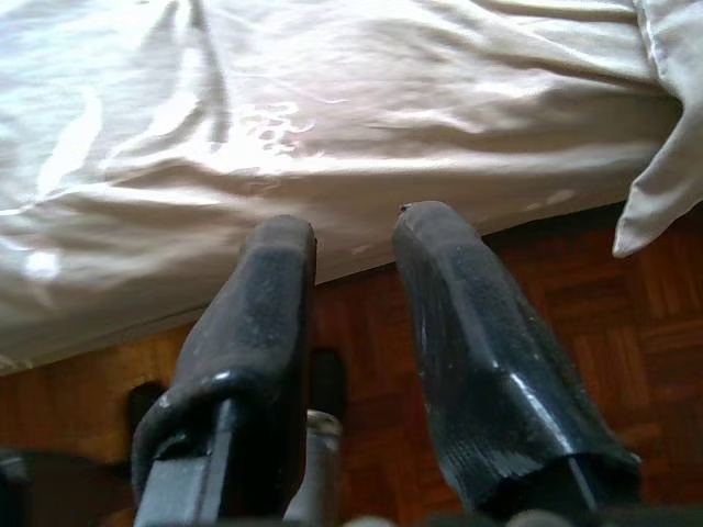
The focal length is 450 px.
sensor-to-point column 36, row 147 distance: 10.4 inches
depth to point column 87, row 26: 10.4 inches
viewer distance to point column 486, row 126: 10.2 inches
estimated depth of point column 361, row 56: 10.0 inches
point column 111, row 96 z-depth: 10.3 inches
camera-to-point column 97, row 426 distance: 29.0 inches
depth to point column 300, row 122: 10.1 inches
